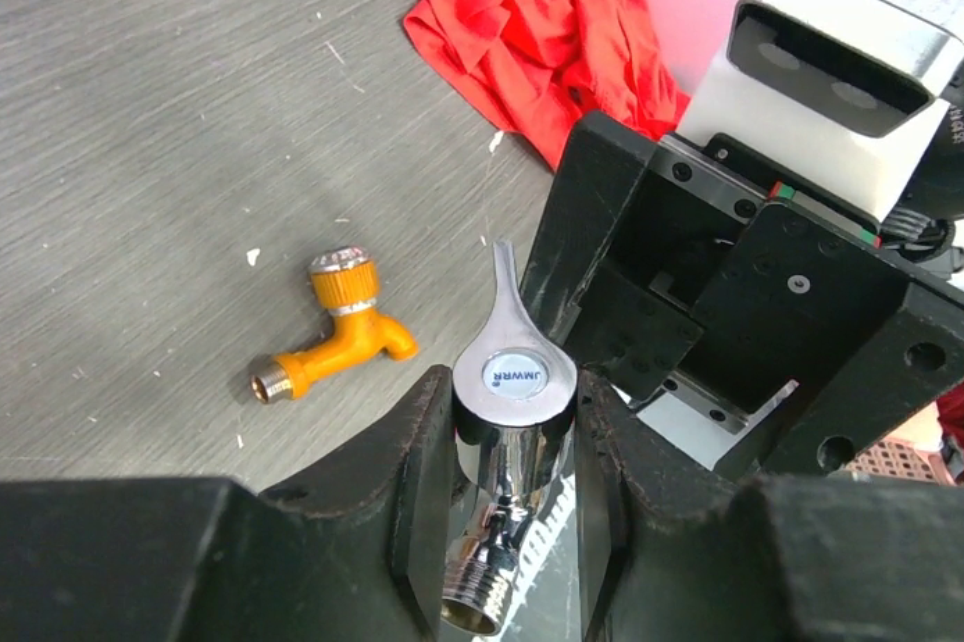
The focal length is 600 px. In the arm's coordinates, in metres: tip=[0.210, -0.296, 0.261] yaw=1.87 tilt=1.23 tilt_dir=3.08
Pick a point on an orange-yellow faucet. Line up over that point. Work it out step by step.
Orange-yellow faucet: pixel (368, 332)
Where the gripper would land: (507, 384)
Error right in the picture ≈ 0.088 m (measured parallel to the ground, though from here the point appears left of the landing spot)
Error up in the picture ≈ 0.051 m
Picture right, in the arm's axes = (cos(yaw), sin(yaw)) = (cos(1.87), sin(1.87)) = (-0.295, 0.956)
Picture up, in the arm's axes = (-sin(yaw), cos(yaw)) = (-0.956, -0.295)
Move = error right · picture right + error up · picture up = 0.088 · (-0.295, 0.956) + 0.051 · (-0.956, -0.295) = (-0.075, 0.069) m
Target = tip + move = (0.210, -0.296) + (-0.075, 0.069) = (0.135, -0.227) m
Distance to move = √((-0.075)² + 0.069²) = 0.102 m
Lined up before moving (within 0.02 m)? 0.102 ≥ 0.02, so no
